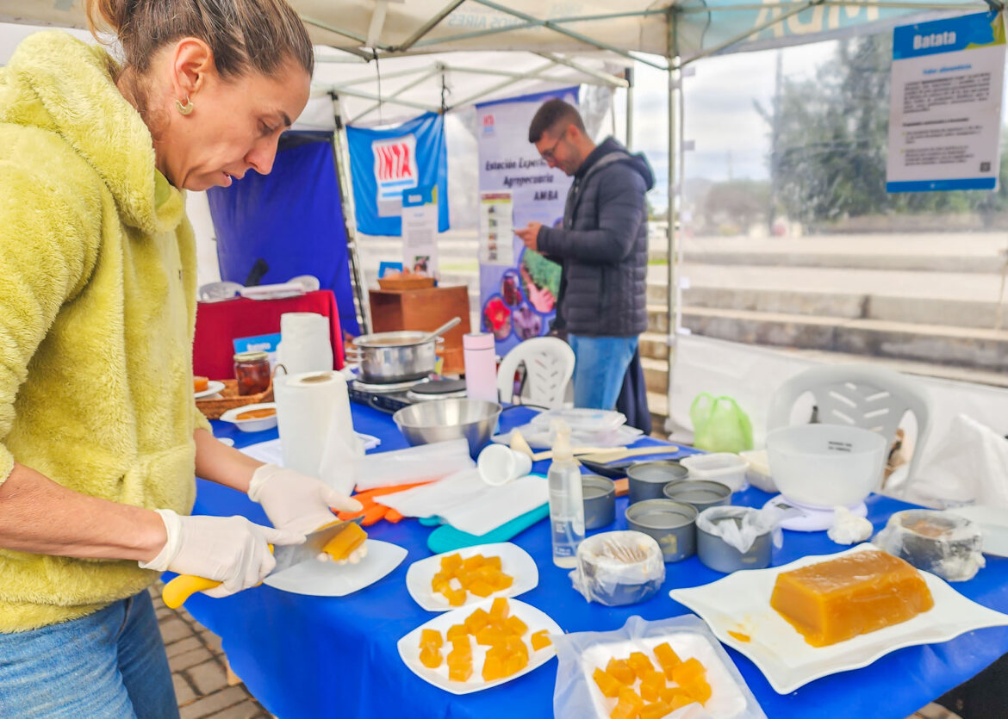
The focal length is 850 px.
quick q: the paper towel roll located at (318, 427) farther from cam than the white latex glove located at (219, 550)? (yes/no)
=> yes
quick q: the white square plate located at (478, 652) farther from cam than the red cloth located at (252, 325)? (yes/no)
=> no
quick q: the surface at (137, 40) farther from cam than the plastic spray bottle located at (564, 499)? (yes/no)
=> no
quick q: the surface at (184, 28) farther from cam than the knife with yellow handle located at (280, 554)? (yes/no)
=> no
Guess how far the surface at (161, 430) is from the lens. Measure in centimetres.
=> Around 103.5 cm.
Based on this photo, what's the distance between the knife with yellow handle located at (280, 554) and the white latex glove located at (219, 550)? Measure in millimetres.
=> ~134 mm
